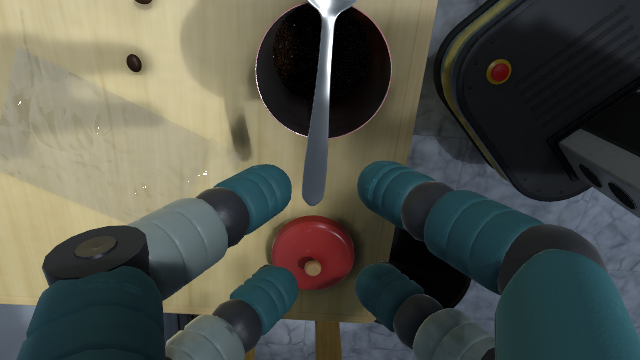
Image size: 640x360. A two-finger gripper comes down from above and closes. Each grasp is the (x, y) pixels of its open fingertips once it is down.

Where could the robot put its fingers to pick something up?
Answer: [[491, 86], [507, 57]]

